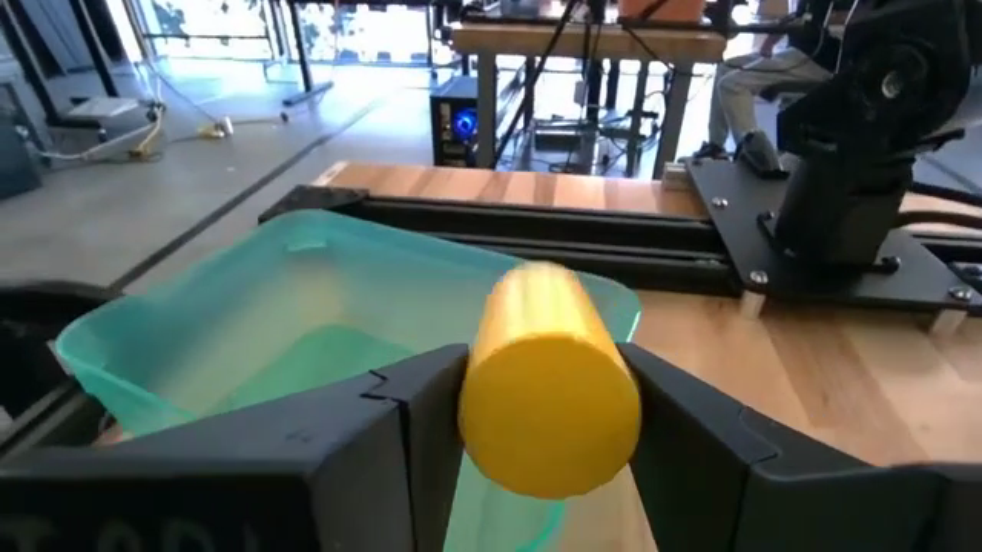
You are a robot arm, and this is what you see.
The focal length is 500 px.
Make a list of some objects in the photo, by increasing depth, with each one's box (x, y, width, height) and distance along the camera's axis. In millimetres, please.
1. wooden workbench: [316, 164, 666, 388], 241 mm
2. teal plastic bin: [55, 210, 585, 342], 263 mm
3. black computer tower: [430, 75, 49, 92], 2138 mm

